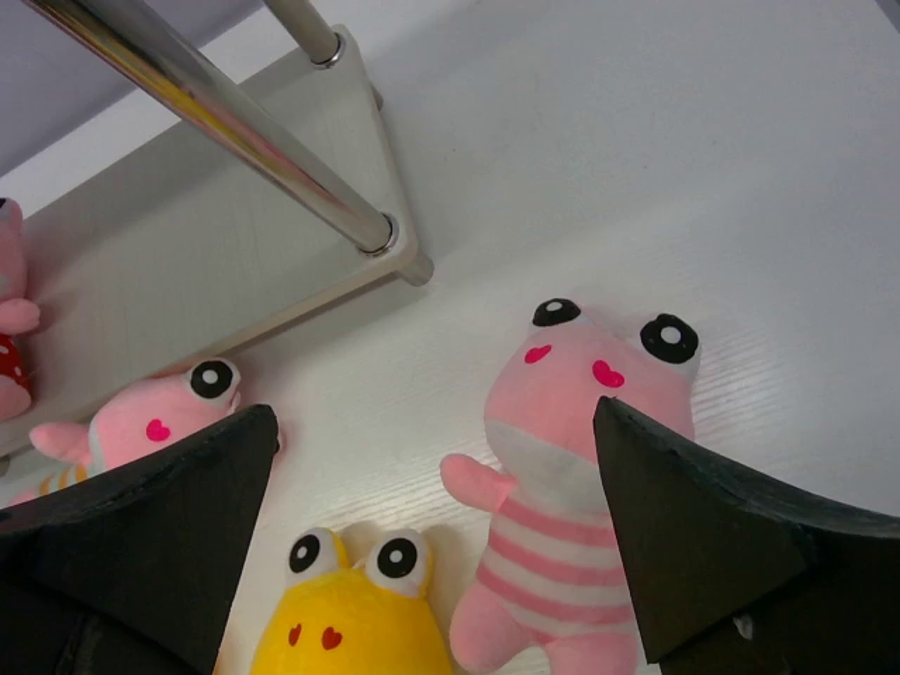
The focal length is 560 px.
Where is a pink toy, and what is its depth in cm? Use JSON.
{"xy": [549, 587], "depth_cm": 26.5}
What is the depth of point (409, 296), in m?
0.41
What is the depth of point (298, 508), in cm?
39.6
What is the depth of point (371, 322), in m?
0.41
